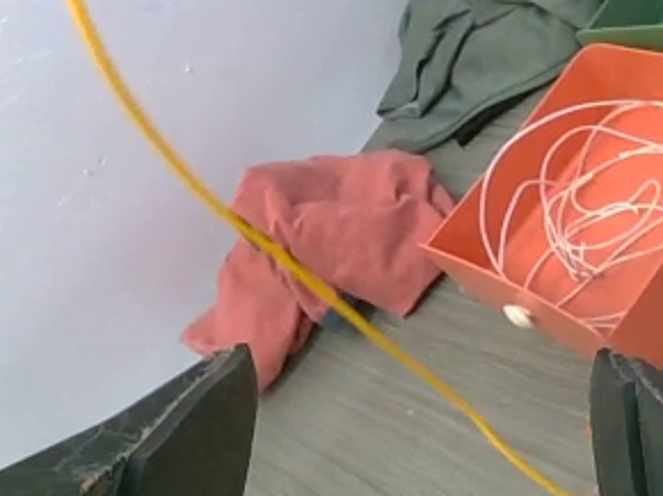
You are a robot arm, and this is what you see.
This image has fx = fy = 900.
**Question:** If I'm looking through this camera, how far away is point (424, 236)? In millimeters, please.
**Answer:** It's roughly 679 mm from the lens.

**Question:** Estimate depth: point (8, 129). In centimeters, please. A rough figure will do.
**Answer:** Roughly 78 cm from the viewpoint.

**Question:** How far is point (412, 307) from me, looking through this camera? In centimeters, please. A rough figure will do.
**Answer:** I'd say 68 cm.

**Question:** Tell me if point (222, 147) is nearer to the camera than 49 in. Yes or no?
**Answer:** yes

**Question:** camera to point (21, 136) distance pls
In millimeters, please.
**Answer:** Somewhere near 791 mm.

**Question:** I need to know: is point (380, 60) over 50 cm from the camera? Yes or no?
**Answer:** yes

